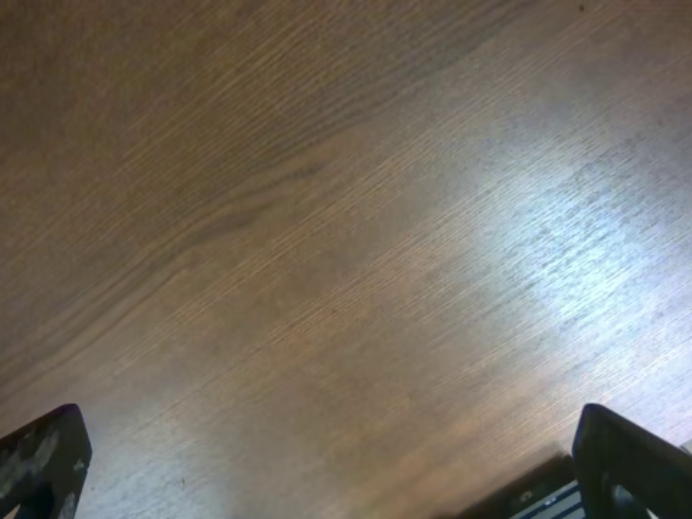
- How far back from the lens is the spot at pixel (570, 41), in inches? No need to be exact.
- 10 in
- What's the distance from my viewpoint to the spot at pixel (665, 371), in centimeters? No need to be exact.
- 37 cm
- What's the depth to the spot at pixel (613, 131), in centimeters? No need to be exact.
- 29 cm
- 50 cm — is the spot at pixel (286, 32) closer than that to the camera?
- yes
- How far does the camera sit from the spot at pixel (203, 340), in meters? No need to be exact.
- 0.31 m
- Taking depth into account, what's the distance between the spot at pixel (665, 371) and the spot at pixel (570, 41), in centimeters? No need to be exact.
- 26 cm
